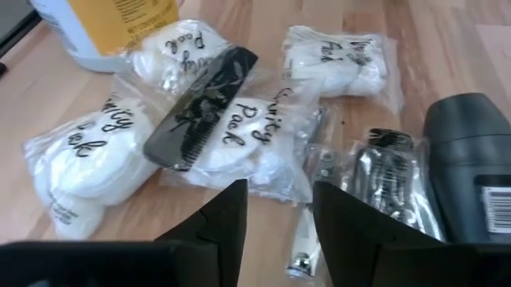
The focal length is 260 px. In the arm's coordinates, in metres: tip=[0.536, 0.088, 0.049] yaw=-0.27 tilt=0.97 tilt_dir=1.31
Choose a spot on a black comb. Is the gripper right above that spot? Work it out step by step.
Black comb: at (176, 142)
Going straight down, the gripper lands at: (275, 228)
Gap right in the picture ≈ -0.057 m
Gap up in the picture ≈ 0.040 m
Picture right, in the arm's axes = (cos(yaw), sin(yaw)) = (cos(-0.27), sin(-0.27)) = (0.964, -0.267)
Picture up, in the arm's axes = (-sin(yaw), cos(yaw)) = (0.267, 0.964)
Move = gap right · picture right + gap up · picture up = -0.057 · (0.964, -0.267) + 0.040 · (0.267, 0.964) = (-0.044, 0.054) m
Target = tip + move = (0.536, 0.088) + (-0.044, 0.054) = (0.492, 0.142) m
Length of the move = √((-0.044)² + 0.054²) = 0.070 m
Lined up (within 0.02 m)? 0.070 ≥ 0.02, so no
